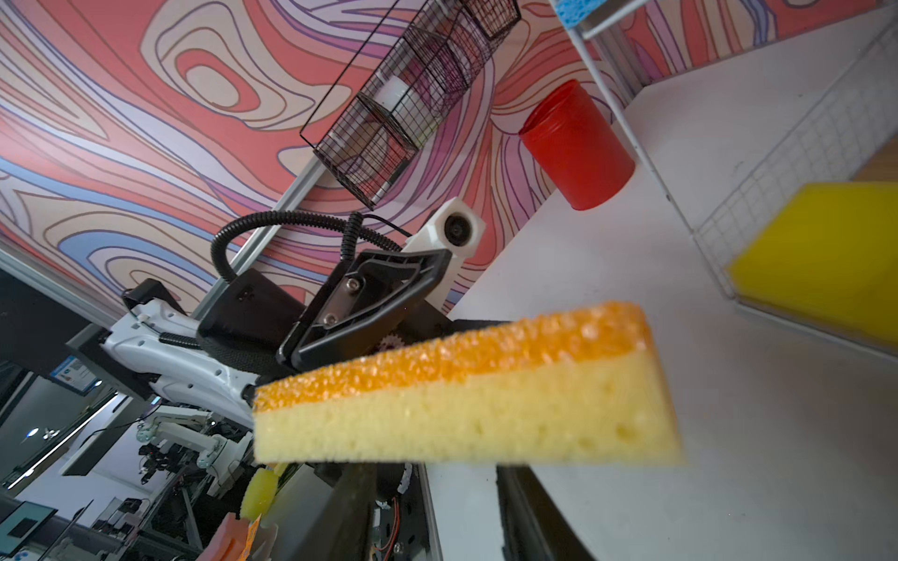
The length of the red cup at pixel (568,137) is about 7.0 inches.
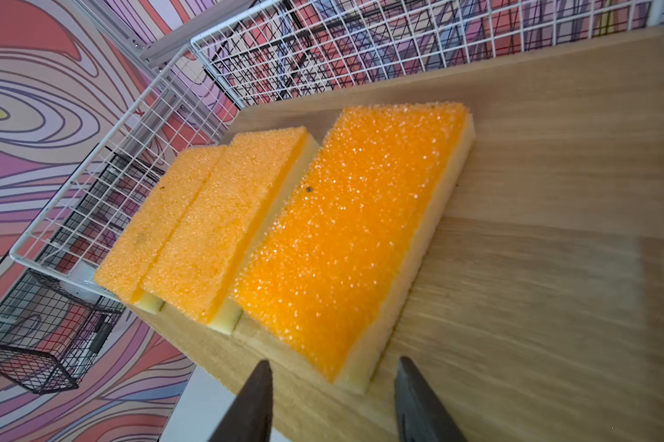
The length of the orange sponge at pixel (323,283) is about 4.4 inches.
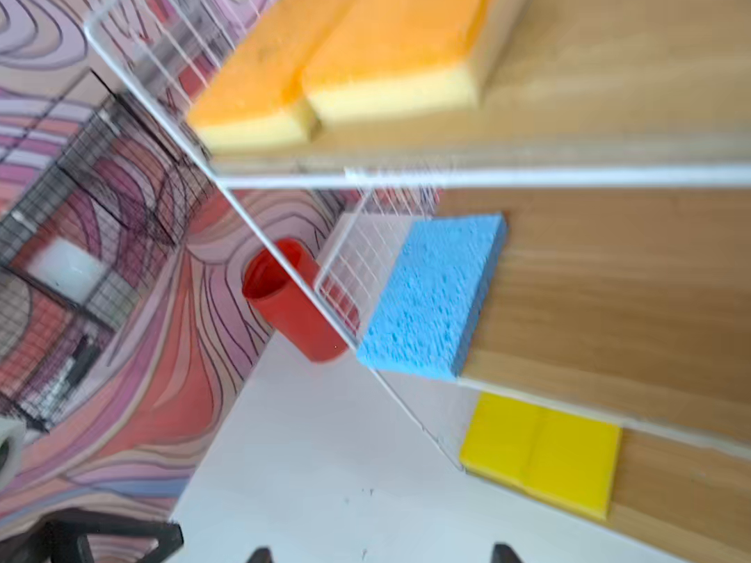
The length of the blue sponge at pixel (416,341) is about 4.7 inches.
